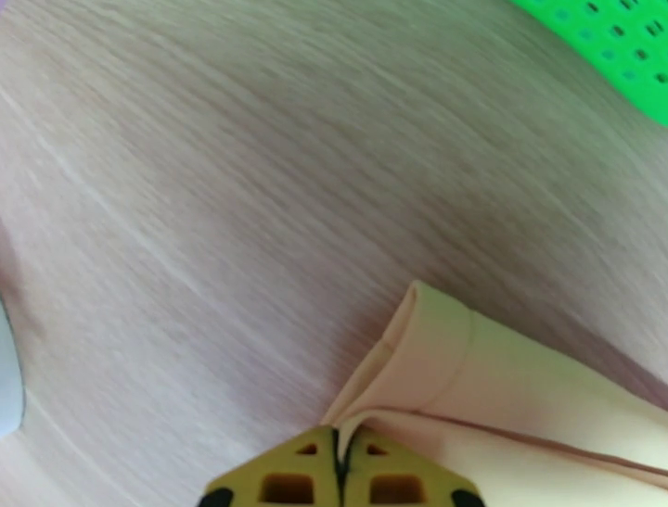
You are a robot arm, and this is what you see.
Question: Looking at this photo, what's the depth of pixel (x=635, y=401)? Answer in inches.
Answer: 3.3

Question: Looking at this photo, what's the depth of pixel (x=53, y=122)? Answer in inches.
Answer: 4.1

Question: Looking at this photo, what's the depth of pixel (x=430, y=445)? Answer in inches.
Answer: 3.4

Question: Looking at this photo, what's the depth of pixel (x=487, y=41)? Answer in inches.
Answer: 3.4

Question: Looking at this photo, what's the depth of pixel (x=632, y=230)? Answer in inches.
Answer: 3.3

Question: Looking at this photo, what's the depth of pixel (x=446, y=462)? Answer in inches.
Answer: 3.4

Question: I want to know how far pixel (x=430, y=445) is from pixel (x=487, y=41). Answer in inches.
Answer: 4.2

